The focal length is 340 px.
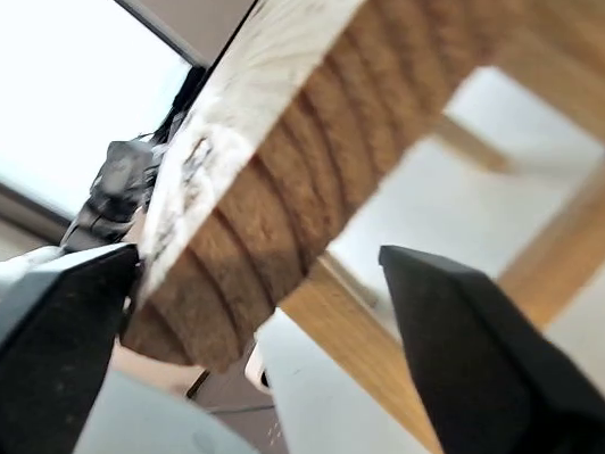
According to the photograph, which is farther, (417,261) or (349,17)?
(417,261)

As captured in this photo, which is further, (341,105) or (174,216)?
(174,216)

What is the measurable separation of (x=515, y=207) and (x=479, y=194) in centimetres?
3.7

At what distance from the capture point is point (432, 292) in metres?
0.079

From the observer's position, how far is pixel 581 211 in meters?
0.133

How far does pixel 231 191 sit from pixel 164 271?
2.6 cm

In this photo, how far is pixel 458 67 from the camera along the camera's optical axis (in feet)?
0.227

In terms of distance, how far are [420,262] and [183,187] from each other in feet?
0.231

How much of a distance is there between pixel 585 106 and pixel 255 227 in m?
0.112

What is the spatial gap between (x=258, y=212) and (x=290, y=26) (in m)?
0.052

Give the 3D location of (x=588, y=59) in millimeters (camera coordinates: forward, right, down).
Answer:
(103, 79, -46)

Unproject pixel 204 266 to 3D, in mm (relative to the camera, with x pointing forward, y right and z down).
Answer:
(80, -23, 9)

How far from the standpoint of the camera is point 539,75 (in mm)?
111

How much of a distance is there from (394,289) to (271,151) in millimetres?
53

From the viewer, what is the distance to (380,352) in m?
0.132

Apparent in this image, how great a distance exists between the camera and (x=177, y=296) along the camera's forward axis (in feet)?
0.268

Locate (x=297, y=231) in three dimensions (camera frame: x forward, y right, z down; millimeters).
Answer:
(80, -1, 1)

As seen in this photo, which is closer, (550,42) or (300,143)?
(300,143)

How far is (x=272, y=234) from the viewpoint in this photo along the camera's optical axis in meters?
0.079

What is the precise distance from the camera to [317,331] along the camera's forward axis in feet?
0.418

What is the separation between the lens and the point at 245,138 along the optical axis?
0.077 meters
